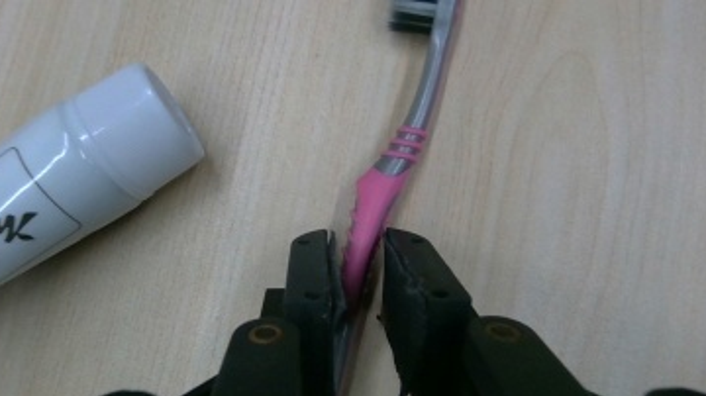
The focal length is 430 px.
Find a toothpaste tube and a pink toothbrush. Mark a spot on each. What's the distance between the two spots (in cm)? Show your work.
Toothpaste tube: pixel (26, 197), depth ≈ 9.0 cm
Pink toothbrush: pixel (375, 210), depth ≈ 9.4 cm
Gap in the image plane ≈ 7.4 cm
Depth gap = 9.4 - 9.0 = 0.4 cm
Distance = sqrt(gap in the image plane^2 + depth gap^2) = sqrt(7.4^2 + 0.4^2) = 7.4 cm
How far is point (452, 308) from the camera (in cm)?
7.0
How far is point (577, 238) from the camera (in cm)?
11.1
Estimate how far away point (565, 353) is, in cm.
10.9
